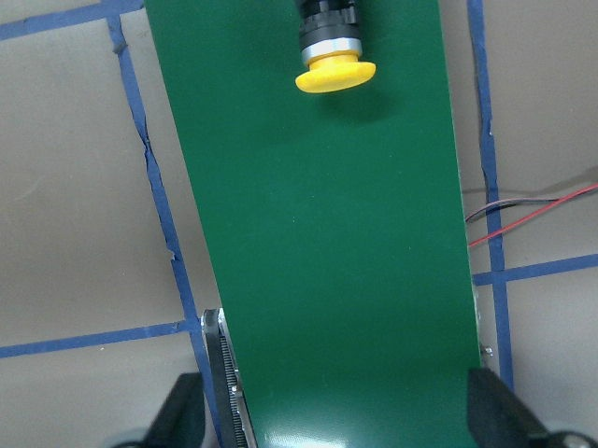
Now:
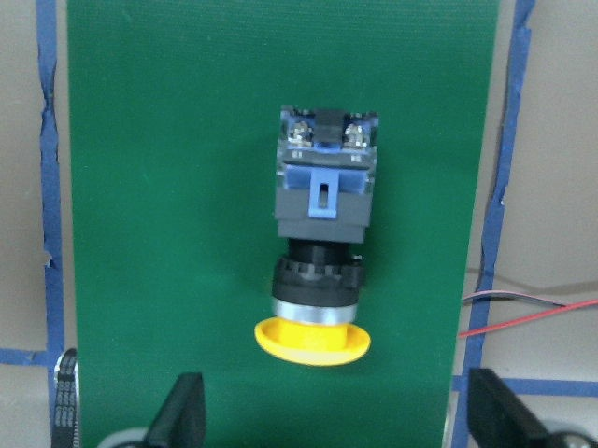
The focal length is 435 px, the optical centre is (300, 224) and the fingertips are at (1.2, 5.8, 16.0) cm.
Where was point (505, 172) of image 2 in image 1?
[488, 109]
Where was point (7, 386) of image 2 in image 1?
[164, 351]
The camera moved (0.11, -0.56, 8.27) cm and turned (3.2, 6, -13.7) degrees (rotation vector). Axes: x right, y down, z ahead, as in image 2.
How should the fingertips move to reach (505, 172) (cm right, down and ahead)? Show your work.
In image 1: (488, 109)
Lens distortion: small
Corrected for the turn = (488, 109) rotated by (-3.2, -6, 13.7) degrees = (453, 178)
Shift in x = 453 - 505 = -52 px
Pixels from centre = 453 - 300 = 153 px
Depth = (focal length × move right - pixels from centre × move ahead) / shift = (435 × 0.11 - 153 × 8.27) / (-52) = (47.85 - 1265.31) / (-52) = -1217.46 / (-52) = 23.4 cm
Right of the camera = (x - centre x) × depth / focal length = (505 - 300) × 23.4 / 435 = 11.0 cm
Down from the camera = (y - centre y) × depth / focal length = (172 - 224) × 23.4 / 435 = -2.8 cm
Offset = (right, down, depth) - fingertips = (11.0, -2.8, 23.4) - (1.2, 5.8, 16.0) = (9.8, -8.6, 7.4) cm
Between the fingers? no
